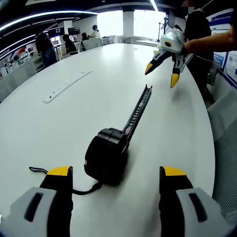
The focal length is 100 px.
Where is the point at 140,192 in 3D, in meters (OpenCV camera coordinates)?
(0.039, 0.132, 0.149)

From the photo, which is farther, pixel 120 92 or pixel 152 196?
pixel 120 92

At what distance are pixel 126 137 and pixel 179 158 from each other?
141mm

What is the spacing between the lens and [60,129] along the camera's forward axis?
245mm

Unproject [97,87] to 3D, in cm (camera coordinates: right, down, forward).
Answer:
(-7.9, -11.9, 38.5)

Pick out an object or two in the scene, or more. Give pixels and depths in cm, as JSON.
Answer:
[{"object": "case", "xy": [106, 155], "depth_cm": 12.1}]

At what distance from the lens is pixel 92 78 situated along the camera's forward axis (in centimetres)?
45.0

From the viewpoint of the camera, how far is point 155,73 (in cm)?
50.5

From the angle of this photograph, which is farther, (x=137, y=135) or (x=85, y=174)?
(x=137, y=135)

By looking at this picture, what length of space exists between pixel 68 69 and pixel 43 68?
8.848 ft

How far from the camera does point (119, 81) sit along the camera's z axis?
420 mm

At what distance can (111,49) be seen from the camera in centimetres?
104.4

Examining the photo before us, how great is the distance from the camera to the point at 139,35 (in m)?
4.248

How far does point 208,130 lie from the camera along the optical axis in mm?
238

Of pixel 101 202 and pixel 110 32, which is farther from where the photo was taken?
pixel 110 32

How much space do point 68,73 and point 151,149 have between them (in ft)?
1.938

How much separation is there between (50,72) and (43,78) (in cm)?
9.3

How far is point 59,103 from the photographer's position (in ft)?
1.067
